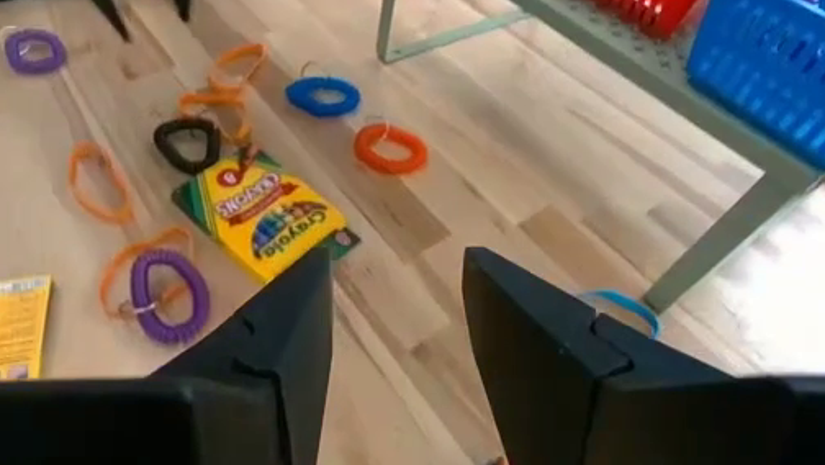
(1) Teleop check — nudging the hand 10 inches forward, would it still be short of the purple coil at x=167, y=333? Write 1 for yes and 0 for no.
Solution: 0
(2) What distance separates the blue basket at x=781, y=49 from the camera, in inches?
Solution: 9 inches
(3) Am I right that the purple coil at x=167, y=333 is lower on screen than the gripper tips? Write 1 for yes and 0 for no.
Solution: 1
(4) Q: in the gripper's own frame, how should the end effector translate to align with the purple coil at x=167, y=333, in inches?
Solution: 5 inches left, then 5 inches down
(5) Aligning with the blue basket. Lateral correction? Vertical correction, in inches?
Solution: 7 inches right, then 1 inch up
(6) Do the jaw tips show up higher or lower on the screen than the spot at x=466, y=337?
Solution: higher
